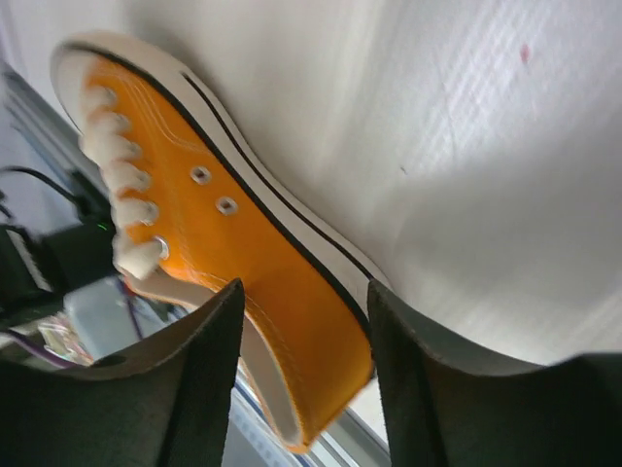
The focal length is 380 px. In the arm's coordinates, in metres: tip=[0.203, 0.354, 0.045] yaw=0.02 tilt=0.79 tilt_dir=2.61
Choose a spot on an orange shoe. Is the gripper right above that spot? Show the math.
Orange shoe: at (204, 218)
Where the gripper would land: (330, 269)
Gap right in the image ≈ -0.052 m
Gap up in the image ≈ 0.016 m
Image right, in the arm's axes = (cos(yaw), sin(yaw)) = (cos(0.02), sin(0.02)) = (1.000, 0.020)
Image up, in the arm's axes = (-sin(yaw), cos(yaw)) = (-0.020, 1.000)
Move = gap right × image right + gap up × image up = -0.052 × (1.000, 0.020) + 0.016 × (-0.020, 1.000) = (-0.052, 0.015) m
New position = tip + move = (0.203, 0.354) + (-0.052, 0.015) = (0.151, 0.369) m
Length of the move = √((-0.052)² + 0.015²) = 0.054 m
Lined up (within 0.02 m)? 0.054 ≥ 0.02, so no
